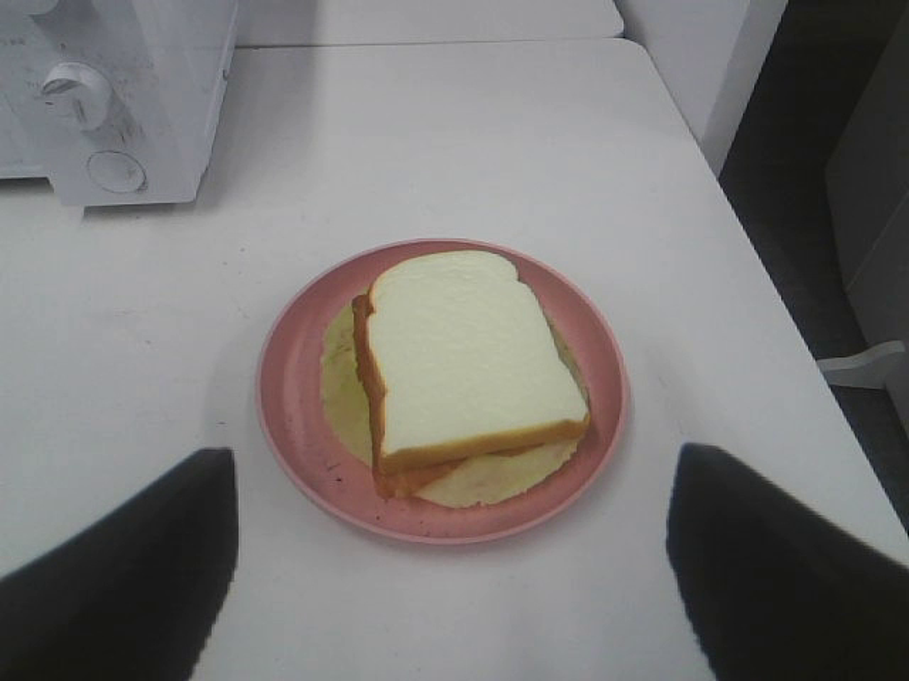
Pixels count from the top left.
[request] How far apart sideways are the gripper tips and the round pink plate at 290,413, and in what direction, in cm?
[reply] Left 8.7 cm.
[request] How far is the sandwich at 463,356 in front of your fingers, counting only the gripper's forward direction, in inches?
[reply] About 9.5 in.
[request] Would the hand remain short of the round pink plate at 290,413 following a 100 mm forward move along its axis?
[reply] Yes.
